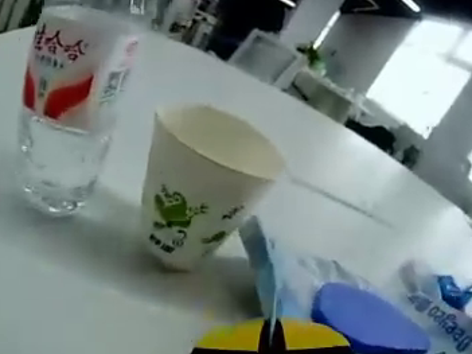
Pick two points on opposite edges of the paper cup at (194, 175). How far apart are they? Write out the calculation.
Physical span ≈ 9.1 cm
Edges: (145, 239), (239, 117)
Apparent span = √((239 - 145)² + (239 - 117)²) = 154 px
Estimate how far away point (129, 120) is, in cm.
26.4
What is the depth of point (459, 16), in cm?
261.0
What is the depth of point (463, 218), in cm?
104.7
